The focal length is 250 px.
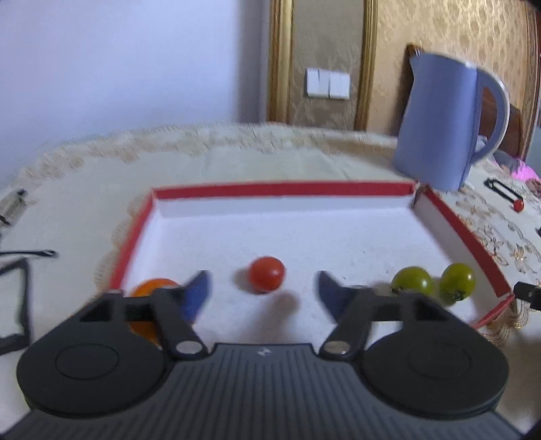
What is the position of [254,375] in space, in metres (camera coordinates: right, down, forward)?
(-0.002, 0.038, 0.051)

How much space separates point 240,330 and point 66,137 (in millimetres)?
921

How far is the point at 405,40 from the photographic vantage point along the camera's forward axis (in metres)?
0.764

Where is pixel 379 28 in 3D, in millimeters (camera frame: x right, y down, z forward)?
(456, -736, 717)

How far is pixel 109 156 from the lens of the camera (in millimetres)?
398

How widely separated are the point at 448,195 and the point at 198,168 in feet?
1.312

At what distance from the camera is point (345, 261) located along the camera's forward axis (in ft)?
0.688

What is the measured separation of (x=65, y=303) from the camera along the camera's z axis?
0.495ft

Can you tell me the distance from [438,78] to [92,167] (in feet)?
1.936

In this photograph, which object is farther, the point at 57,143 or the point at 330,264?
the point at 57,143

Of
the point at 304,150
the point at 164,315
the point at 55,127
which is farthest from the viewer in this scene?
the point at 55,127

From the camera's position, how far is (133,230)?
18.1cm

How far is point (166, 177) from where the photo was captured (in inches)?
13.12

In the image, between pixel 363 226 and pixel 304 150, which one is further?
pixel 304 150

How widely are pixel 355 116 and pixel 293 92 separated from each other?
0.273 metres

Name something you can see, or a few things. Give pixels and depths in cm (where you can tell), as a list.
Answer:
- red-edged tray (284, 189): 25.4 cm
- orange fruit (151, 287)
- red tomato (266, 274): 17.0 cm

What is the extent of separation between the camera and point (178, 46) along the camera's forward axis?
0.642 m

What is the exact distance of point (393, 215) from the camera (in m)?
0.268
